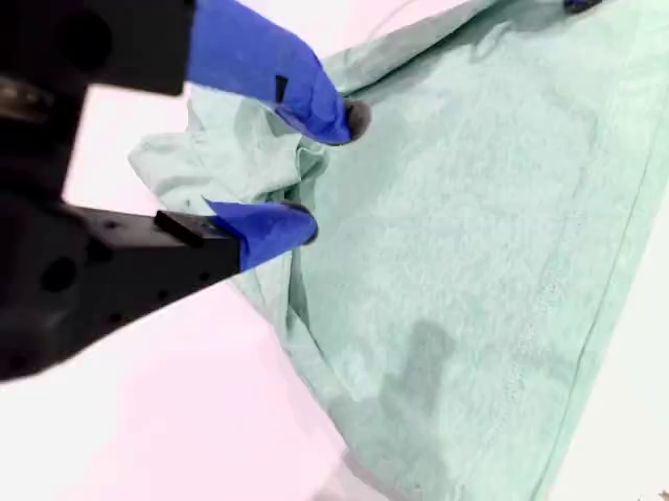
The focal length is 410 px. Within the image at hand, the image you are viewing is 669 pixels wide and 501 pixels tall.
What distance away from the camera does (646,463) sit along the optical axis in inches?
4.03

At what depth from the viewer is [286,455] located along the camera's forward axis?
0.169 meters

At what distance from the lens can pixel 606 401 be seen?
0.367ft

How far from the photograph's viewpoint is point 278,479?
0.167m

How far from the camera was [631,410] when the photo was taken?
108mm
